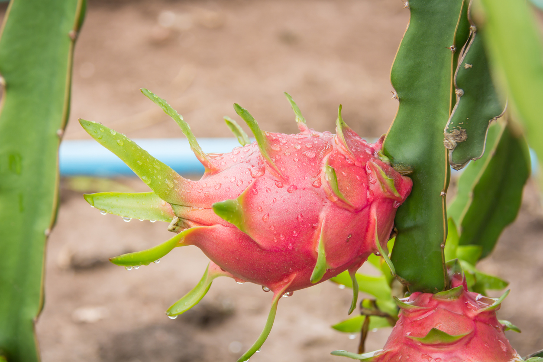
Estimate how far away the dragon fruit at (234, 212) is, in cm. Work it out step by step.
Endpoints: (85, 197), (407, 197)
Real size ≈ 16.6 cm
Size in pixels = 407 - 85 = 322 px
Focal length ≈ 2690 px
Distance from the camera = focal length * real size / size in pixels = 2690 * 16.6 / 322 = 138.7 cm
